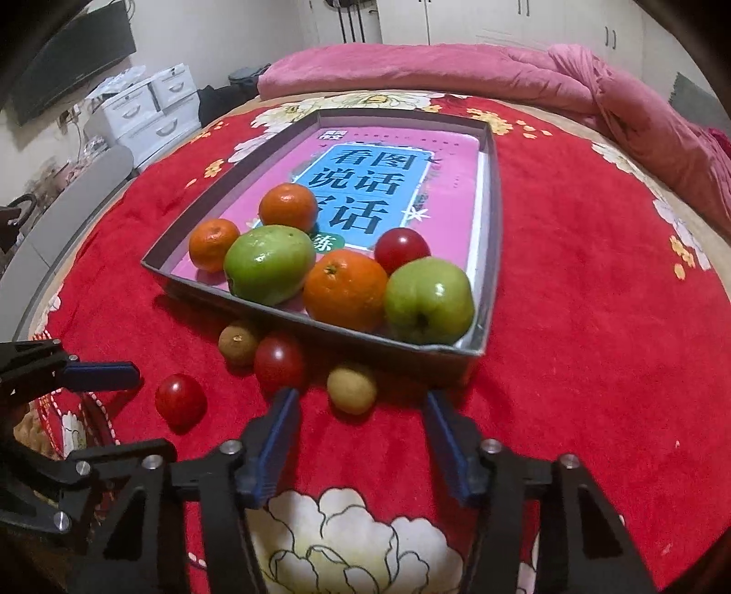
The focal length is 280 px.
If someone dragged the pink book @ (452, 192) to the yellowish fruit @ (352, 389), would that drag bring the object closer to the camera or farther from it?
closer
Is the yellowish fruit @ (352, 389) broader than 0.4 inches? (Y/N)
Y
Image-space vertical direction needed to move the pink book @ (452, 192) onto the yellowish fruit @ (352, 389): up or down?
down
